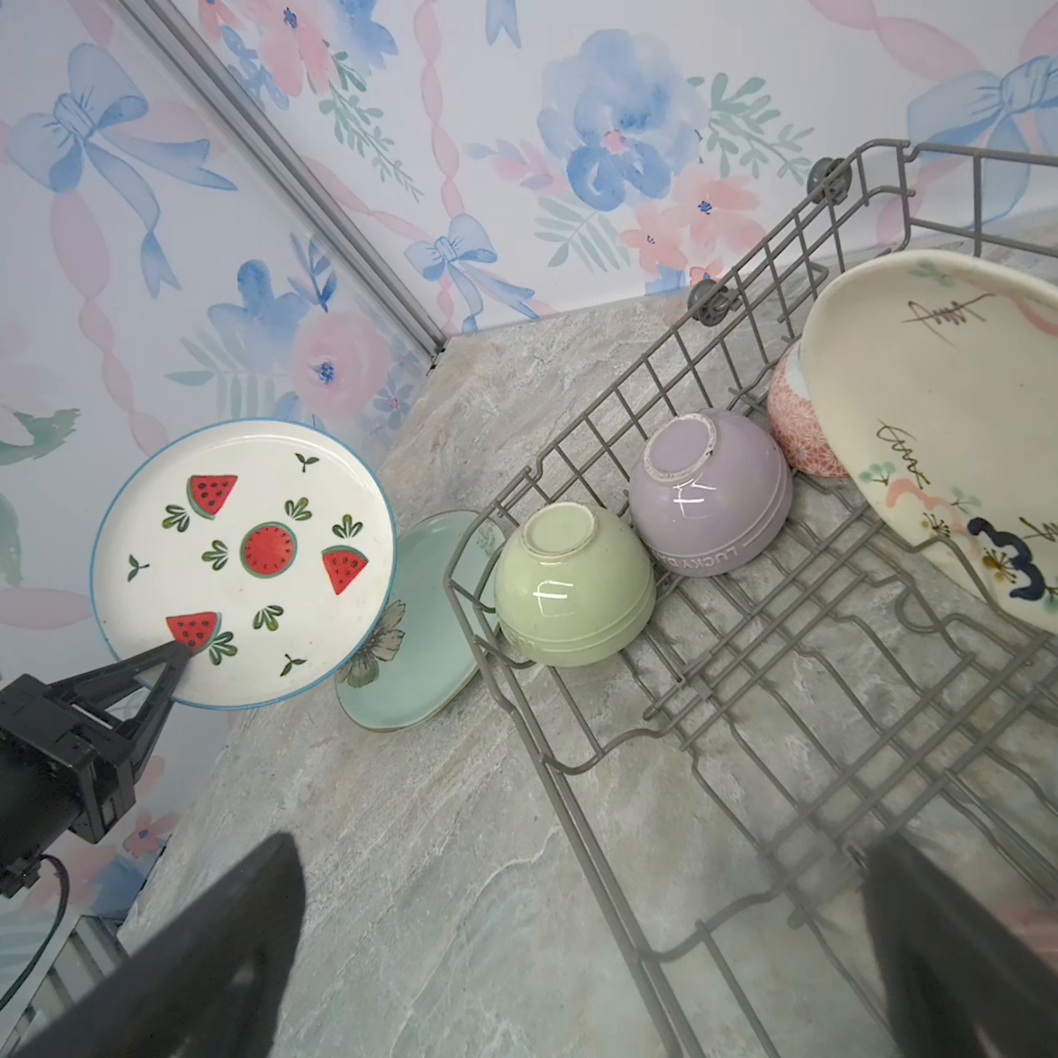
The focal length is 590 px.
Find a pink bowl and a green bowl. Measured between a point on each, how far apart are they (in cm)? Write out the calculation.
Pink bowl: at (797, 431), depth: about 39.3 cm
Green bowl: at (573, 575), depth: about 37.0 cm
Gap across the image: about 17.2 cm
Depth gap = 39.3 - 37.0 = 2.3 cm
Distance = sqrt(gap across the image^2 + depth gap^2) = sqrt(17.2^2 + 2.3^2) = 17.4 cm
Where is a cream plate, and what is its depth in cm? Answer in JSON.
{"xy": [1020, 431], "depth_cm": 24.7}
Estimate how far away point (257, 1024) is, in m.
0.080
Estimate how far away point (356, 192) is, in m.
0.699
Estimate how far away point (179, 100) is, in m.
0.616
